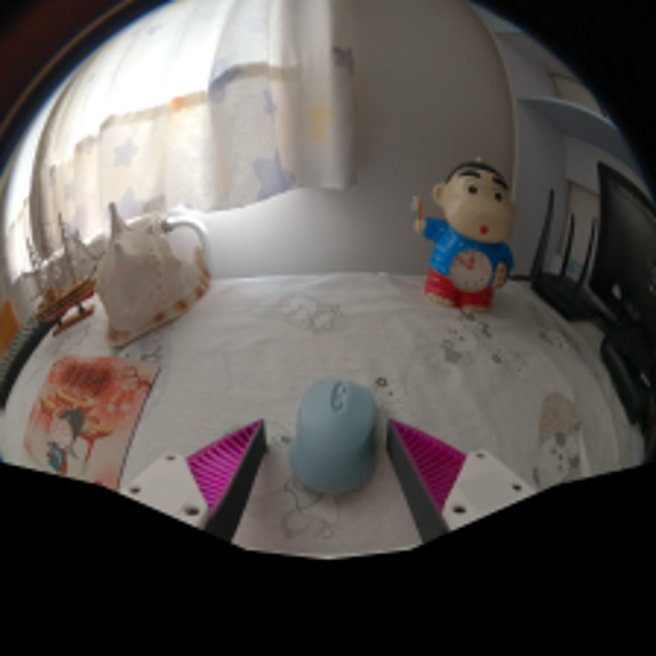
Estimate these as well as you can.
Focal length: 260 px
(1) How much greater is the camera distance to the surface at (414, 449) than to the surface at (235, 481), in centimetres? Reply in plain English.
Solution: The offset in depth of the surface at (414, 449) relative to the surface at (235, 481) is 2.8 cm.
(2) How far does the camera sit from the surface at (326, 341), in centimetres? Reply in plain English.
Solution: From the lens, the surface at (326, 341) is about 29.1 cm away.
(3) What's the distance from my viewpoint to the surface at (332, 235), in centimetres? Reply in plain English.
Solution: The distance from the camera to the surface at (332, 235) comes out to 62.4 cm.
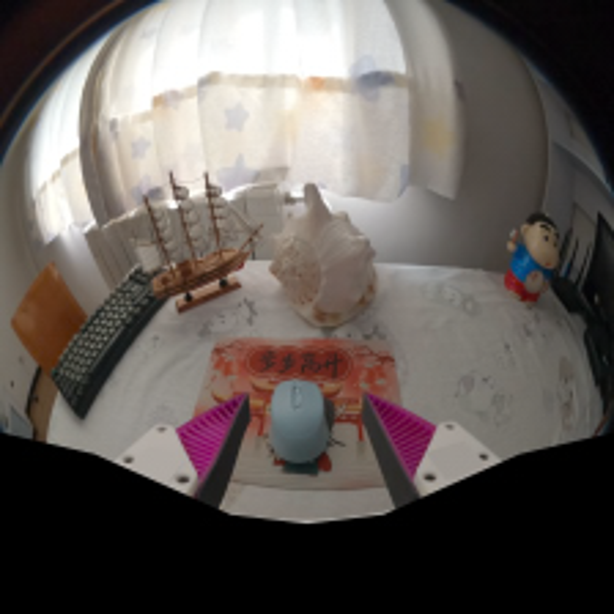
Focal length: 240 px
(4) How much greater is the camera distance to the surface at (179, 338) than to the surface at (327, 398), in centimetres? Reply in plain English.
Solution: The offset in depth of the surface at (179, 338) relative to the surface at (327, 398) is 6.6 cm.
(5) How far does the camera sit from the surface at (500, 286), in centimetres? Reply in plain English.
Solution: From the lens, the surface at (500, 286) is about 43.3 cm away.
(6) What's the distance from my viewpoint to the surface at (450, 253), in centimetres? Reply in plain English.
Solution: The distance from the camera to the surface at (450, 253) comes out to 70.8 cm.
